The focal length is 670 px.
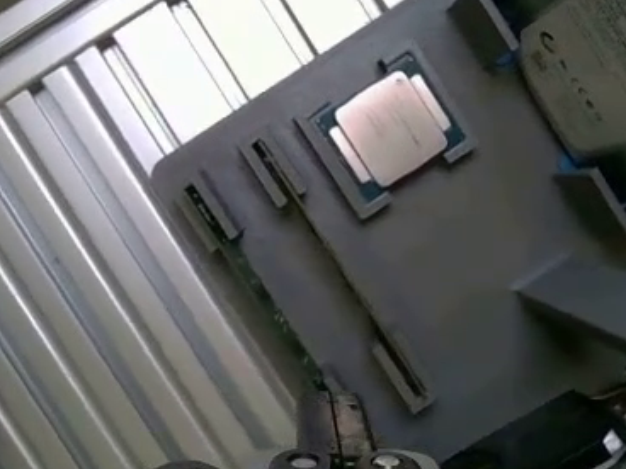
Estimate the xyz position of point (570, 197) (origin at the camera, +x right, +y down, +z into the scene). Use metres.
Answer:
(0.120, -0.017, 0.320)

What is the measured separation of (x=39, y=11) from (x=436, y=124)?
0.647 feet

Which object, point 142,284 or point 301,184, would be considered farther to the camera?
point 142,284

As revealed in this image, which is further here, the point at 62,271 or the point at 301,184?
the point at 62,271

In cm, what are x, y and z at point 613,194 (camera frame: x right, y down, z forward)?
(13.3, -1.8, 30.3)

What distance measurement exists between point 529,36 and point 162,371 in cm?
22.8

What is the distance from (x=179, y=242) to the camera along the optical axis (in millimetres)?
325

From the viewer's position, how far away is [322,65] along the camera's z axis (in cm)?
31.7

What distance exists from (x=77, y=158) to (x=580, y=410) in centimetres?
25.4

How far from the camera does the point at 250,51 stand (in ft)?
1.054

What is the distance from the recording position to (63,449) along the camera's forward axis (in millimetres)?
327

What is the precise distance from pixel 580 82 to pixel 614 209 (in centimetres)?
5.6

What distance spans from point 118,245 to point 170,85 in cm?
8.2

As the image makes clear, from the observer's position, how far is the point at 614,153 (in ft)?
0.920

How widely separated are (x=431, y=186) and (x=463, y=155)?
2.1 centimetres

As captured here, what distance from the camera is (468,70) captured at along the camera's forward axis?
0.318 m

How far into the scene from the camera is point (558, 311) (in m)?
0.277

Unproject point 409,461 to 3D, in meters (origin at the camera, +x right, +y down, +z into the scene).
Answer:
(0.016, 0.038, 0.115)

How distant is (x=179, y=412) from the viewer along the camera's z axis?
32.9 centimetres

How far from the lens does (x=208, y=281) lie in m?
0.327
